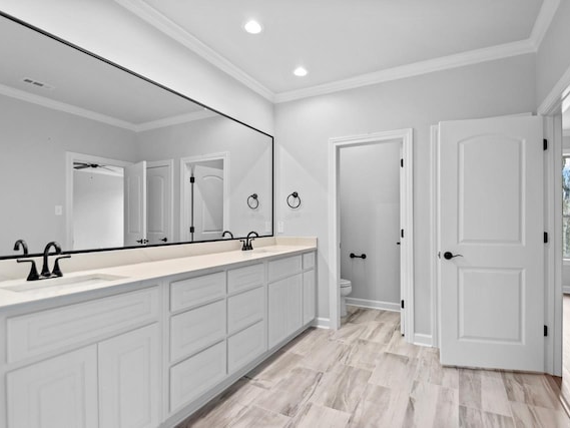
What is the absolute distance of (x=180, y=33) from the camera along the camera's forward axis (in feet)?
8.15

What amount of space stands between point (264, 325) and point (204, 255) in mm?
784

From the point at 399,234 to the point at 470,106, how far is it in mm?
1715

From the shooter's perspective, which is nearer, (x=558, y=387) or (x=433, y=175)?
(x=558, y=387)

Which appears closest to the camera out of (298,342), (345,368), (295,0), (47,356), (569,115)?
(47,356)

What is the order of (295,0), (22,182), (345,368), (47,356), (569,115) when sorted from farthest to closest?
(569,115) > (345,368) > (295,0) > (22,182) > (47,356)

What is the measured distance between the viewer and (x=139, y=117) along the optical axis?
89.8 inches

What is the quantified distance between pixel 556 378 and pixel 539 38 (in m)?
2.58

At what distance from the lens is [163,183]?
2468 mm

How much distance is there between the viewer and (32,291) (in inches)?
59.0

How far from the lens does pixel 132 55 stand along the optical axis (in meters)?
2.19

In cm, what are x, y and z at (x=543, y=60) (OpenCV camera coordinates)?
(196, -116, 237)

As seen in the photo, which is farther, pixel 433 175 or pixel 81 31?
pixel 433 175

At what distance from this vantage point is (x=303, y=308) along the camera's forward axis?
321 centimetres

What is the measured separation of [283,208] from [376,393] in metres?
2.10

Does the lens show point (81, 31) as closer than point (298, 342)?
Yes

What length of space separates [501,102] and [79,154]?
10.6ft

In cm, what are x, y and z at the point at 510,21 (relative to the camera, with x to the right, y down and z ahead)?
(167, -143, 233)

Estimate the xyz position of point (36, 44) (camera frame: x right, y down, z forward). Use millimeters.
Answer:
(-1305, -891, 1737)

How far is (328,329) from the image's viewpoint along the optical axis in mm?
3431

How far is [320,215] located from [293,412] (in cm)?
198

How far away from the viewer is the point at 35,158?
5.73 ft

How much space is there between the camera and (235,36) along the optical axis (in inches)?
102
